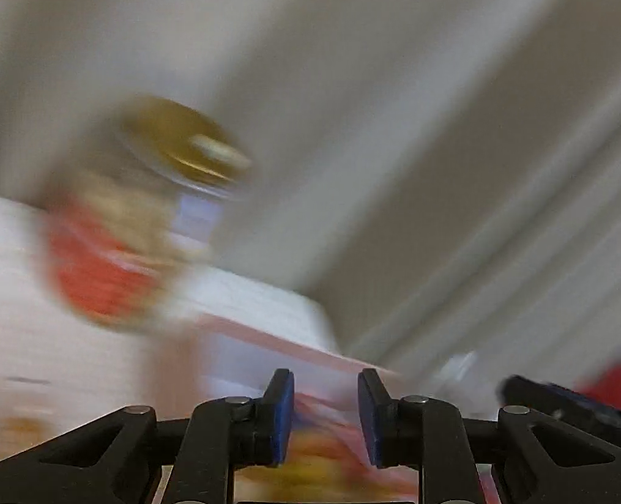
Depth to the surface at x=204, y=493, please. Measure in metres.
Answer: 0.065 metres.
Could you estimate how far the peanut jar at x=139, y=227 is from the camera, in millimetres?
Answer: 279 millimetres.
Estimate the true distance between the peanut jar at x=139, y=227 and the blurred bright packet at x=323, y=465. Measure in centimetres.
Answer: 19.1 centimetres.
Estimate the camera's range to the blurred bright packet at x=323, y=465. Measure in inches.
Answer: 10.6 inches.
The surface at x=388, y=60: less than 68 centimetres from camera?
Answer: Yes.
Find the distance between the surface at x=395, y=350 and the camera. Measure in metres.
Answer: 0.535 metres.
